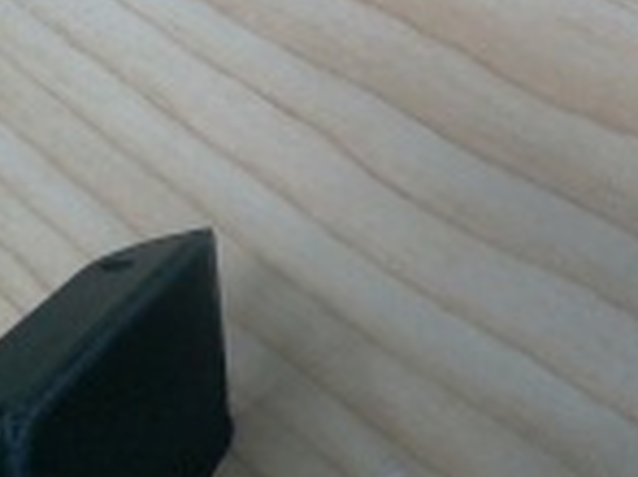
Operator: I'd like the distance from the camera to point x=601, y=132. Use cm. Answer in a sentence.
Robot: I'd estimate 13.2 centimeters.
Operator: How do point x=614, y=383 and point x=562, y=41 compare, which is closer to the camera? Answer in a sentence.
Robot: I'd say point x=614, y=383.
Operator: From this vantage point, how far off is the wooden table @ x=627, y=97? Use cm. Tell me briefly.
Robot: Around 13.4 centimeters.
Operator: Does point x=249, y=331 sit beyond the 7.5 centimeters mark from the camera? Write 1 for yes and 0 for no.
Robot: 1
Operator: What is the depth value of point x=49, y=205? Use cm. Answer in a sentence.
Robot: The camera is 14.0 centimeters from point x=49, y=205.
Operator: From where this photo was taken, how far away is point x=605, y=28? Use cm. Tell me briefly.
Robot: About 14.0 centimeters from the camera.
Operator: How far off is the wooden table @ x=627, y=97 from point x=614, y=383? Use cm. Answer in a sentence.
Robot: My estimate is 4.5 centimeters.
Operator: Is point x=323, y=366 at less than 20 centimeters from the camera? Write 1 for yes and 0 for no.
Robot: 1
